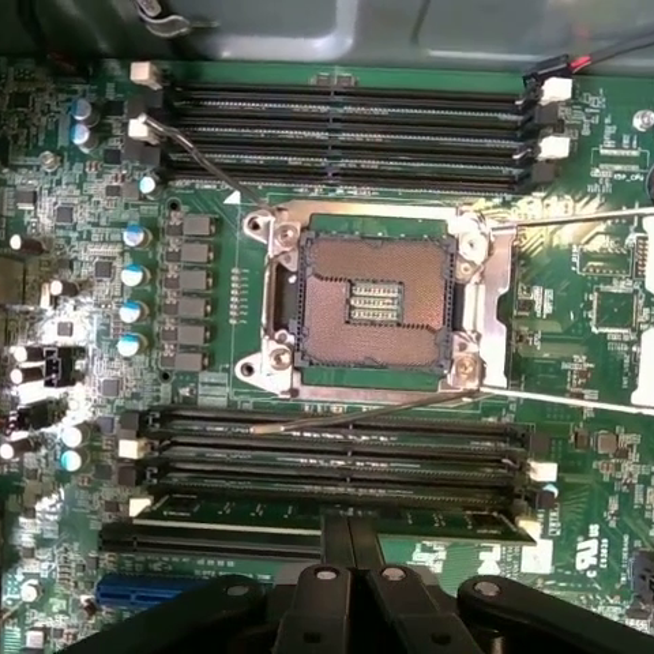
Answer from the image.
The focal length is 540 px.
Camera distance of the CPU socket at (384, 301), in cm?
20.6 centimetres
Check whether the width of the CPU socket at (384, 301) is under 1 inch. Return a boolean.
False
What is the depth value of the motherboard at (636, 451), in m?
0.204 metres
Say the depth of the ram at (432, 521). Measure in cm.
19.1 centimetres
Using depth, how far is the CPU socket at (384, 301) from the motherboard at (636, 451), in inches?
4.4 inches
